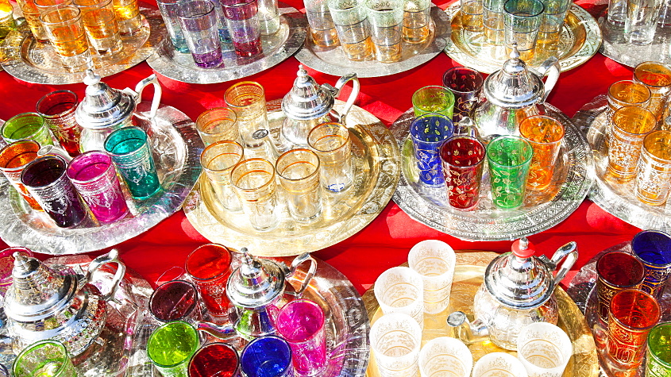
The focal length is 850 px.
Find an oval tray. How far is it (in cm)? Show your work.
Pixel: (333, 207)
Edges: (206, 237), (397, 161)
Apparent size = sqrt((397 - 206)^2 + (237 - 161)^2) = 206 px
Real size: about 26.4 cm
Depth = focal length * real size / apparent size = 850 * 26.4 / 206 = 108.9 cm
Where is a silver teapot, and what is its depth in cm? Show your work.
Pixel: (515, 294)
Edges: (464, 340), (574, 242)
Apparent size = sqrt((574 - 464)^2 + (340 - 242)^2) = 147 px
Real size: about 16.2 cm
Depth = focal length * real size / apparent size = 850 * 16.2 / 147 = 93.7 cm
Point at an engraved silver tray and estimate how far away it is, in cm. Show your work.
Pixel: (485, 209)
Edges: (395, 200), (590, 184)
Apparent size = sqrt((590 - 395)^2 + (200 - 184)^2) = 196 px
Real size: about 24.8 cm
Depth = focal length * real size / apparent size = 850 * 24.8 / 196 = 107.6 cm
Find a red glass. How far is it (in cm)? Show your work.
Pixel: (630, 325)
Edges: (621, 363), (638, 290)
Apparent size = sqrt((638 - 621)^2 + (363 - 290)^2) = 75 px
Real size: about 8.2 cm
Depth = focal length * real size / apparent size = 850 * 8.2 / 75 = 92.9 cm
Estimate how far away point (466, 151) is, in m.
1.076
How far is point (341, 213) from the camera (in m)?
1.089
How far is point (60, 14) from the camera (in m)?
1.297
